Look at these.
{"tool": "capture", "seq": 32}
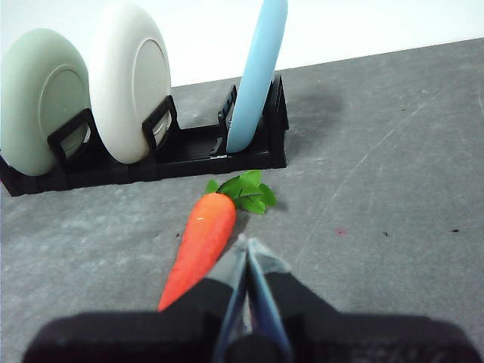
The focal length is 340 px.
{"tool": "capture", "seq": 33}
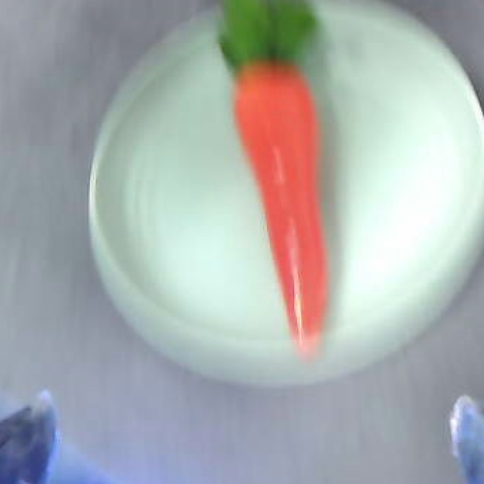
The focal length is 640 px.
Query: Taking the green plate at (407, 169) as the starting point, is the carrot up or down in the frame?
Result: up
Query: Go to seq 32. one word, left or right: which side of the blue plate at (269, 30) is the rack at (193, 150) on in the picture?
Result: left
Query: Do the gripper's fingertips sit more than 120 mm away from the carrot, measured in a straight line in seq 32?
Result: yes
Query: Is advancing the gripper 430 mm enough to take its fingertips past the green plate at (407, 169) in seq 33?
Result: yes
